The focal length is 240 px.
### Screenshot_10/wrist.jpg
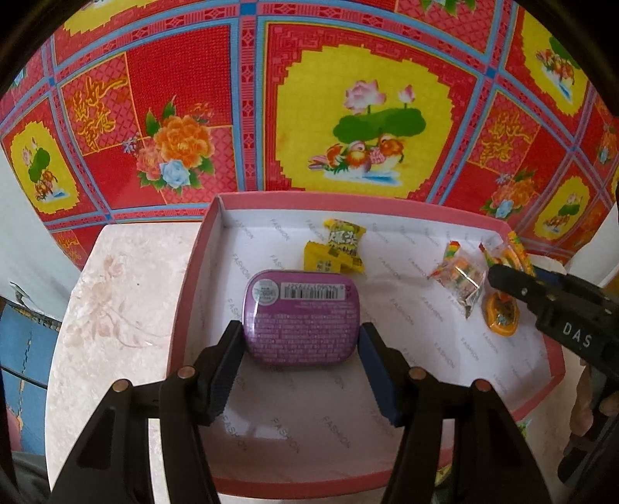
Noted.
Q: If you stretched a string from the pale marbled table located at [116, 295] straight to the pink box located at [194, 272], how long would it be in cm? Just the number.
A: 7.7
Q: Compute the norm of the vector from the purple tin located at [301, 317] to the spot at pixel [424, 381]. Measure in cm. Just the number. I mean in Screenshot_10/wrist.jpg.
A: 6.3
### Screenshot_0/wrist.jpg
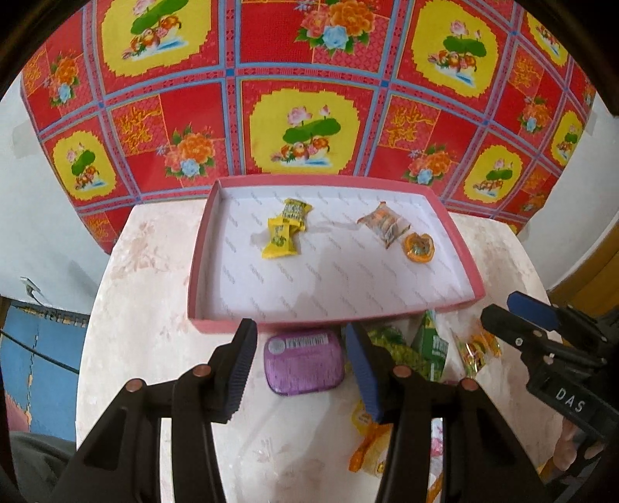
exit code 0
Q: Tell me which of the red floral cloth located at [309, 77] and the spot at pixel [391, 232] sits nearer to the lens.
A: red floral cloth located at [309, 77]
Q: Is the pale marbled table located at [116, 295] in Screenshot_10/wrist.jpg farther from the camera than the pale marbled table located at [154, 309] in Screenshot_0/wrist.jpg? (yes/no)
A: no
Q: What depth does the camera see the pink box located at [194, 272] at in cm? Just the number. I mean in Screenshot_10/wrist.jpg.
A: 12.3
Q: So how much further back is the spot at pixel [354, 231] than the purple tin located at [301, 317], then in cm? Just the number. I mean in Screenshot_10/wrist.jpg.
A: 5.1
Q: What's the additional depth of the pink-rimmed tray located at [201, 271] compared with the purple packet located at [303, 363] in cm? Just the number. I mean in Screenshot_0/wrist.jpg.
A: 3.6
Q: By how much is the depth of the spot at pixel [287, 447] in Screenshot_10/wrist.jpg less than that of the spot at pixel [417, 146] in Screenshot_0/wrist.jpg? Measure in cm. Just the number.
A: 13.7
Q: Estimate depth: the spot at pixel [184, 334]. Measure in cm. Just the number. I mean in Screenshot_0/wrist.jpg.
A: 17.9
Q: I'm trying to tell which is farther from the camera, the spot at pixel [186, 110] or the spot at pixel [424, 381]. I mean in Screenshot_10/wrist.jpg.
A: spot at pixel [186, 110]
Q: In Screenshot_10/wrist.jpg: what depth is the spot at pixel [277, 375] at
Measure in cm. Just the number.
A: 11.7
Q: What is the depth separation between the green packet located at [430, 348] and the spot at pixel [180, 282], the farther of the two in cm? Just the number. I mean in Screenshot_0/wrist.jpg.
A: 5.9
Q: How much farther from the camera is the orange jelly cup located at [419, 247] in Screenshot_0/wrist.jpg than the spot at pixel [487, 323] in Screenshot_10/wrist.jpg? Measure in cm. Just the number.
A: 9.2
